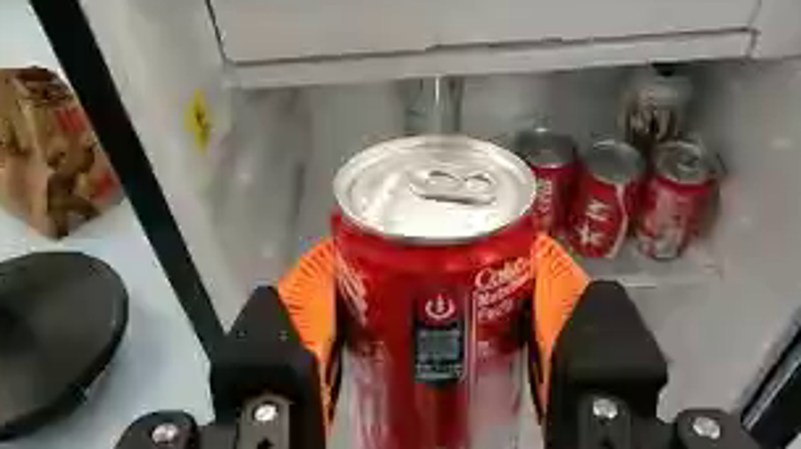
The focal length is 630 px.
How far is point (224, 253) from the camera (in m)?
0.388
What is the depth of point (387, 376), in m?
0.159
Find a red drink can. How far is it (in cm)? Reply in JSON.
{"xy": [437, 229], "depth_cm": 14.6}
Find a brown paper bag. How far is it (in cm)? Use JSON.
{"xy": [17, 124], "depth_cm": 104.6}
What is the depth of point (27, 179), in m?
1.092
